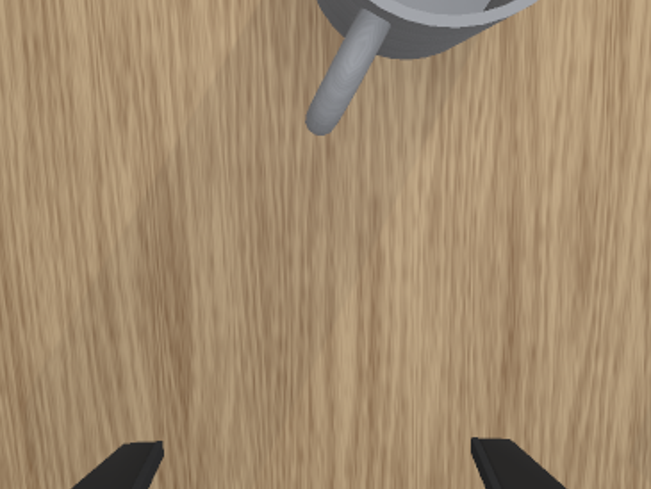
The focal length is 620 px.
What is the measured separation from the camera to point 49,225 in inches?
9.88

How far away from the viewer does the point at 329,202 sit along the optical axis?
251 millimetres

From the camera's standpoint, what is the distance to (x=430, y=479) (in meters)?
0.276

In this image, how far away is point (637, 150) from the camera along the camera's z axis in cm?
24.8

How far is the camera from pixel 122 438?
0.270 meters

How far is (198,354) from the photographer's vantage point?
0.263 m

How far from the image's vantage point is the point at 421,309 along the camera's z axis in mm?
260

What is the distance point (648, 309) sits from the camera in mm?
262
